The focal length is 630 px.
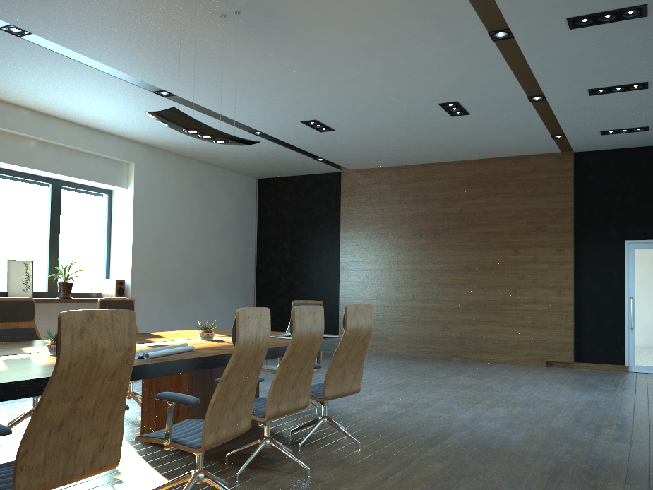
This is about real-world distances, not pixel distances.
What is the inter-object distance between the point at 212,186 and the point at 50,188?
3467 mm

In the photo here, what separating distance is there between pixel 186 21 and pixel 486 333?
7.75 m

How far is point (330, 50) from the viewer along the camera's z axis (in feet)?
21.5

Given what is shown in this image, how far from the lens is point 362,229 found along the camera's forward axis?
12537 mm

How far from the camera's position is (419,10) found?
560 cm

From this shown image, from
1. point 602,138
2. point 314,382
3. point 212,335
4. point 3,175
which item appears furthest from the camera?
point 602,138

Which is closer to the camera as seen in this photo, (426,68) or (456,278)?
(426,68)

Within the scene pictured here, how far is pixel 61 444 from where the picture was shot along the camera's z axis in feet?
8.31

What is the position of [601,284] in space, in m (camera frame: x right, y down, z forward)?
(4.63, 0.67, 10.55)

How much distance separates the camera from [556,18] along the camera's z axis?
5.72 metres

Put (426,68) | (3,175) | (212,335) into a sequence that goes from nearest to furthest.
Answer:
(212,335) → (426,68) → (3,175)

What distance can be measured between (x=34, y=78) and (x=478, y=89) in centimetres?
536

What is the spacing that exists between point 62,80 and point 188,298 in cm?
516

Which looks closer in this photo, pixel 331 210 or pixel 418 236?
pixel 418 236

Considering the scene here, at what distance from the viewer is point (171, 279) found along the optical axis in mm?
11350

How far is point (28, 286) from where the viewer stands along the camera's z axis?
925cm

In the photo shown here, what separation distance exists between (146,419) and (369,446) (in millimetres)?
1781

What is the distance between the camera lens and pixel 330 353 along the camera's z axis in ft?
40.9

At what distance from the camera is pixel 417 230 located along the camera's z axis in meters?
12.0

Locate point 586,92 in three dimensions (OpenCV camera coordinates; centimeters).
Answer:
(319, -186, 777)

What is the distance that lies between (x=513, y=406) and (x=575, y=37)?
3.85 meters

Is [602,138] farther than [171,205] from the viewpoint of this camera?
No

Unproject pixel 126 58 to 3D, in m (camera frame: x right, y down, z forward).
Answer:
(-2.17, -2.02, 6.85)
